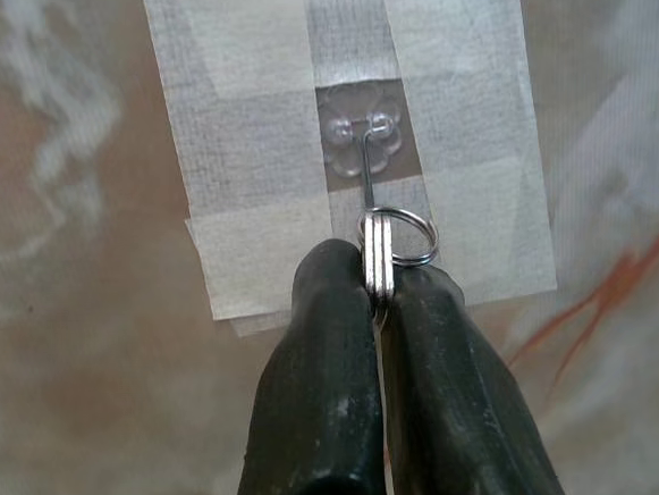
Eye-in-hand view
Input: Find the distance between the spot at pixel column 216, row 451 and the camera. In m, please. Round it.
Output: 0.14 meters
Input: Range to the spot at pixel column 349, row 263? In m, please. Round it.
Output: 0.10 meters
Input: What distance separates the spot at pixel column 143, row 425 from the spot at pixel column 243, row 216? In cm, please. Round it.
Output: 7 centimeters
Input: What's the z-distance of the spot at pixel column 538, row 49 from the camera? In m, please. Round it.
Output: 0.12 meters
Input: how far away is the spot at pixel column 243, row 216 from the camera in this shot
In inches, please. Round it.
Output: 5 inches
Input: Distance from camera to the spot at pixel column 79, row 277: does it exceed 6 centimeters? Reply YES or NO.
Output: YES
